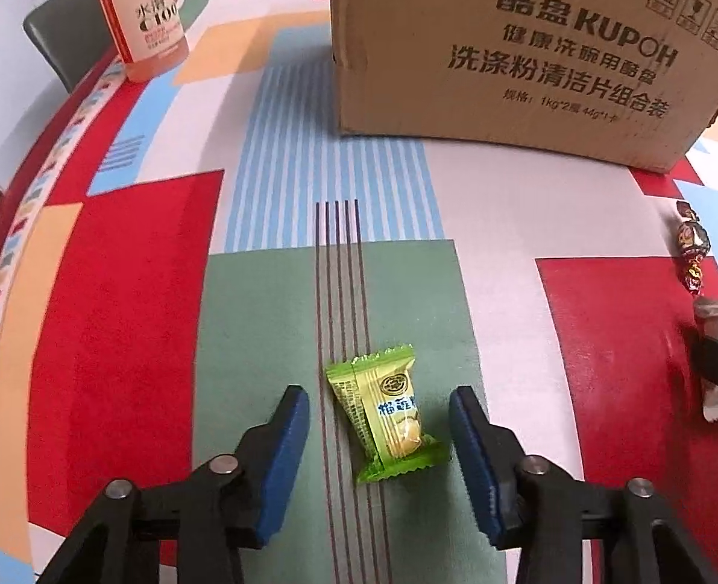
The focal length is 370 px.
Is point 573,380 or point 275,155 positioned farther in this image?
point 275,155

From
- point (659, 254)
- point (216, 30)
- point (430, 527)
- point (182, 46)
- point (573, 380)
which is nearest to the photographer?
point (430, 527)

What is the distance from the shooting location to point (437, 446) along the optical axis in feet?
0.37

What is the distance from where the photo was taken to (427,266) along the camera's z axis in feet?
0.51

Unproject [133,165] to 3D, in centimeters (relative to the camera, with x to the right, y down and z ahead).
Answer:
(-14.1, -7.9, 19.1)

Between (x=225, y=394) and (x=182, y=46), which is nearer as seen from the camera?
(x=225, y=394)

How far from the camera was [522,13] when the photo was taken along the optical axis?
0.370 feet

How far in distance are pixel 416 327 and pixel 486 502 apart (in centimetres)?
8.0

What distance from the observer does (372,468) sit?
0.361 ft

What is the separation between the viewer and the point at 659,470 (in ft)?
0.35

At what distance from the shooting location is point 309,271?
15.4 cm

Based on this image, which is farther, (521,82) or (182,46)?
(182,46)

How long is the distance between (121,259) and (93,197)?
0.06 meters

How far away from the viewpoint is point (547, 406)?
0.13 m

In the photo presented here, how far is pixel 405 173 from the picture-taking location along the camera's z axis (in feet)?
0.59

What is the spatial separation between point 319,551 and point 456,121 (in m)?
0.20

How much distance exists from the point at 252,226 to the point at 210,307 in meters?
0.04

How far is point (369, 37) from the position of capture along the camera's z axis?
0.436ft

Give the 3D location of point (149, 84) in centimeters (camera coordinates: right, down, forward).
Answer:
(-17.9, -17.5, 24.1)

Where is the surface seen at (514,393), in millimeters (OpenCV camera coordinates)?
(59, 39, 129)

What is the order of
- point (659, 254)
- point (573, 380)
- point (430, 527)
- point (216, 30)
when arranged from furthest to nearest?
1. point (216, 30)
2. point (659, 254)
3. point (573, 380)
4. point (430, 527)

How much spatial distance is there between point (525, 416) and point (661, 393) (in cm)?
7.6

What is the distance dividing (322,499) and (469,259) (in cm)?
11.4
